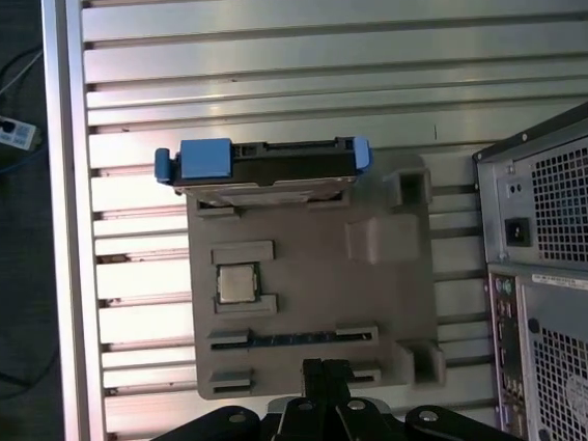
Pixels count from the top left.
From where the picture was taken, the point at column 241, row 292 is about 35.5 centimeters away.
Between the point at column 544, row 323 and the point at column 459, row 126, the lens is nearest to the point at column 544, row 323.
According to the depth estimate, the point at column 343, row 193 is 33.4 centimeters from the camera.
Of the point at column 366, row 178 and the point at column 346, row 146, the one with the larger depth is the point at column 366, row 178.
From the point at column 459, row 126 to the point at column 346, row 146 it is 21.0 centimeters.
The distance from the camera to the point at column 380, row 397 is 37.2 centimeters.
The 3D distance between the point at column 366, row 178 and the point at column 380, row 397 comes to 20.0 centimeters.
